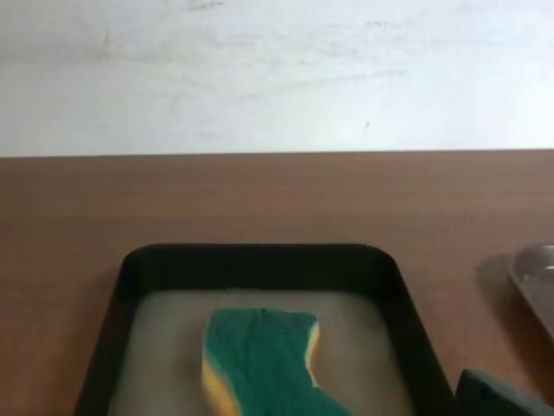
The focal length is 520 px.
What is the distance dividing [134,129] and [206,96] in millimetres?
96

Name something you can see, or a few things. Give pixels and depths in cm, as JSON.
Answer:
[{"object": "sponge", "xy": [279, 407], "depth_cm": 26.3}]

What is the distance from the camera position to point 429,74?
601 mm

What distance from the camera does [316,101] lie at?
606 mm

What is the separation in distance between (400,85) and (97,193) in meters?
0.35

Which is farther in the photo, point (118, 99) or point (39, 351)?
point (118, 99)

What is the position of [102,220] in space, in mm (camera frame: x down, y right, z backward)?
(12, -169, -482)

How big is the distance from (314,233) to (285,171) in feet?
0.44

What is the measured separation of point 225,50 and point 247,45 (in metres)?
0.03

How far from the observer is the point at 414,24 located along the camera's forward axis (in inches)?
22.62

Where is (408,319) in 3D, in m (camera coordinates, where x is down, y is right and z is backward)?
(0.070, 0.080, -0.335)

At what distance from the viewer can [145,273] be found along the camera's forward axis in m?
0.37

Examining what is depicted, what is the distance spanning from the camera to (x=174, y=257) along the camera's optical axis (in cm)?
37.1

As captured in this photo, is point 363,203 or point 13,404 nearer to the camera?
point 13,404

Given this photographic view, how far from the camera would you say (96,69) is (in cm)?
56.8

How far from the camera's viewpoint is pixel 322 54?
58.2cm

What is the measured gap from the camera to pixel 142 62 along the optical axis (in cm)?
56.8

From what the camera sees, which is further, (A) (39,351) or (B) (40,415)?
(A) (39,351)
